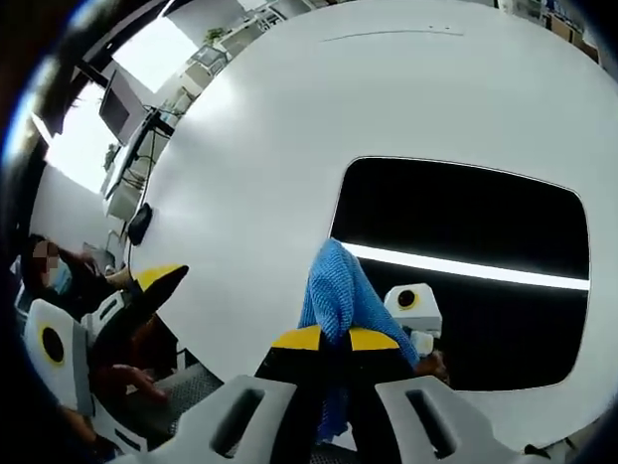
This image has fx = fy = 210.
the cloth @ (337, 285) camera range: 10 centimeters.
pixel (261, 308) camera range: 17 centimeters.
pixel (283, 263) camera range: 17 centimeters.
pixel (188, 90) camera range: 281 centimeters.
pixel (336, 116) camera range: 20 centimeters.
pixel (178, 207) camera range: 30 centimeters.
